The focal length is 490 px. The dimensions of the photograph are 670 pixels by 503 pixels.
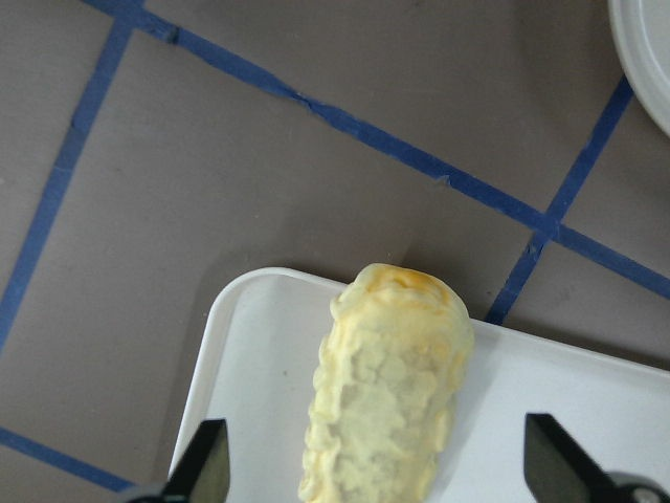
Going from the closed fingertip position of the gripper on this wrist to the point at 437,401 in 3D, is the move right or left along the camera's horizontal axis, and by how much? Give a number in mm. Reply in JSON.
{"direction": "right", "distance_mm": 33}

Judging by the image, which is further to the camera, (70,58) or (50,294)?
(50,294)

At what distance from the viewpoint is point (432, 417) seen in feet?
0.723

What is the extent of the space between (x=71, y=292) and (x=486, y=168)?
22.4cm

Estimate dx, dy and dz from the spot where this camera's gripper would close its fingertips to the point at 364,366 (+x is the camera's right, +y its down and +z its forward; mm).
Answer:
(1, -7, 57)

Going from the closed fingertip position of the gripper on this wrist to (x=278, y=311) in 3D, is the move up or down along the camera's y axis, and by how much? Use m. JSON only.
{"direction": "up", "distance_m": 0.026}

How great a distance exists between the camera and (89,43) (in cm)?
23.3

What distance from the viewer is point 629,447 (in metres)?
0.271

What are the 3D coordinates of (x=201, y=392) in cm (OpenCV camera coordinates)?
(-7.2, 7.5, 26.0)

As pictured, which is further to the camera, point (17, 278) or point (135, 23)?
point (17, 278)

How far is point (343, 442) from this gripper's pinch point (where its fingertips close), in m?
0.075

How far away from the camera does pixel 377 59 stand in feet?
0.778

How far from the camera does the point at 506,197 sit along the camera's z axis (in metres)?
0.250

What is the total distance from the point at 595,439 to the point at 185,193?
259 millimetres

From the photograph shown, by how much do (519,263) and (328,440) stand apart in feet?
0.436

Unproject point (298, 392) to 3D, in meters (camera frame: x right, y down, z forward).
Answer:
(-0.021, 0.077, 0.265)

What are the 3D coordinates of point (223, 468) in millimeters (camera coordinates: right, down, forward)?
(-32, 62, 138)

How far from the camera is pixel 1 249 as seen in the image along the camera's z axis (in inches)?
9.85

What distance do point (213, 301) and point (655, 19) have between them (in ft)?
0.834

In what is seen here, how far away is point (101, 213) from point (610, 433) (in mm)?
298

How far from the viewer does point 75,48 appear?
234 mm

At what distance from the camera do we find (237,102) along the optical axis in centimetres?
23.9

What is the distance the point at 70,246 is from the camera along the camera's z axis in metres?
0.251

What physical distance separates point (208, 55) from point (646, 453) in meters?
0.316

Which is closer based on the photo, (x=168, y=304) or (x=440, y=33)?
(x=440, y=33)
